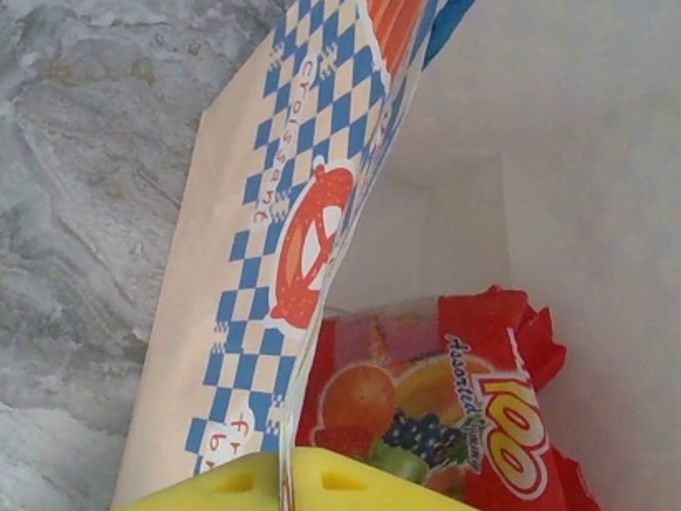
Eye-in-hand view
- Depth reading at point <459, 216>?
- 387 millimetres.
- How far from point <116, 410> is point <444, 259>?
- 200 millimetres.
- Tell me how far into the scene the red glossy candy packet located at <489, 413> sits, measured from the camera.
- 273 millimetres.
